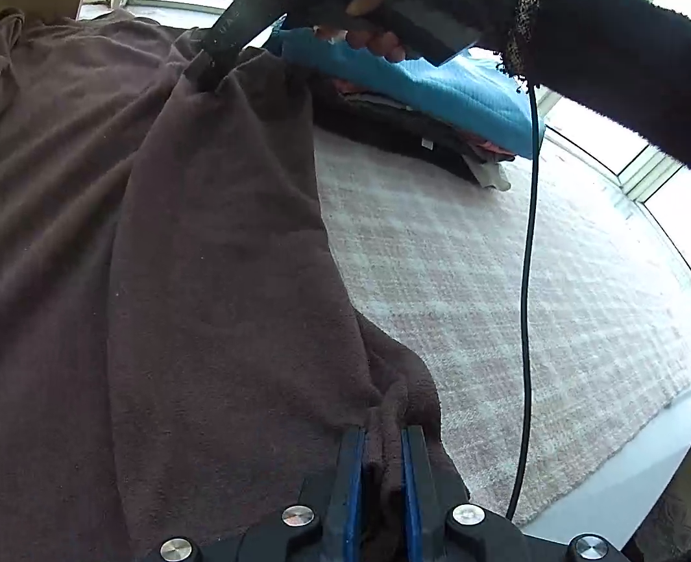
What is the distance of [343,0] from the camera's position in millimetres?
222

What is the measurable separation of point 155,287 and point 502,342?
252 millimetres

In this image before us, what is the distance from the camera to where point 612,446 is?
27.7cm

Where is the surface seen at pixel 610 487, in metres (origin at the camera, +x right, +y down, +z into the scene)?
(0.219, 0.166, 0.244)

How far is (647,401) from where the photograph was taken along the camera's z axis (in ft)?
1.170

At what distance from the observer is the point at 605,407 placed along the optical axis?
30.6cm

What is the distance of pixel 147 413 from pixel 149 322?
4.0 cm

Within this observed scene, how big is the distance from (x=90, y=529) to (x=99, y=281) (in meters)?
0.109

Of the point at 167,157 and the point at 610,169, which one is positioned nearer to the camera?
the point at 167,157

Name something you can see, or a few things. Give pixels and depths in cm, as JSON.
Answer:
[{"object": "pale checked cover", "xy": [488, 282], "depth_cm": 34.0}, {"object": "white table", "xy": [618, 483], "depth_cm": 24.9}]

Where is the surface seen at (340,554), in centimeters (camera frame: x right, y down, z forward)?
(-0.2, 5.0, 6.1)

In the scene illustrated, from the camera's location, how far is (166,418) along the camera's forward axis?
13.4cm

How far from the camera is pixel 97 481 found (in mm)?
120

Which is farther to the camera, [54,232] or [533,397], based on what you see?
[533,397]

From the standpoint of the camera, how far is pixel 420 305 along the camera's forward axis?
11.10 inches

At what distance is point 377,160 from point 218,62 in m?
0.189

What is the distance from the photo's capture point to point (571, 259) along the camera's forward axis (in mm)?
476

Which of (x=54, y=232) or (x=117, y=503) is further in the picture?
(x=54, y=232)
